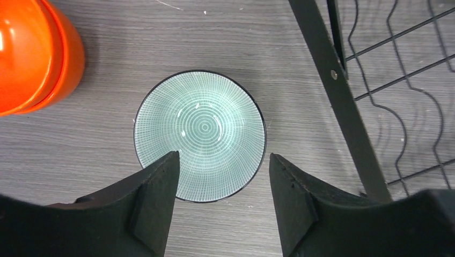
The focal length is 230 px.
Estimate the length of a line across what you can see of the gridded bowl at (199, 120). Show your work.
Actual size ≈ 11.0 cm
Edges: (151, 90), (251, 179)
Apparent size = sqrt((251 - 151)^2 + (179 - 90)^2) = 134 px
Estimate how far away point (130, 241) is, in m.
0.074
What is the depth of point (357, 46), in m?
0.226
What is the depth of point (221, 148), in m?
0.219
